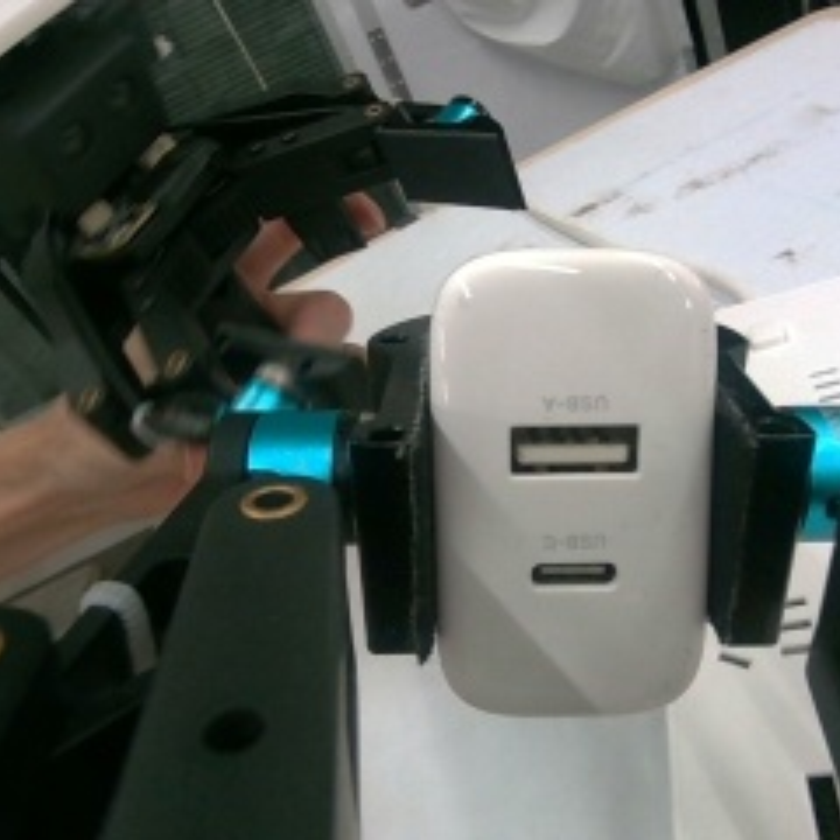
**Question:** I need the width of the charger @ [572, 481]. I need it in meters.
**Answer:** 0.033m

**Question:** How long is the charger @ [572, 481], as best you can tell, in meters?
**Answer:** 0.058m

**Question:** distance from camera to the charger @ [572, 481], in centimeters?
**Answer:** 9.2cm

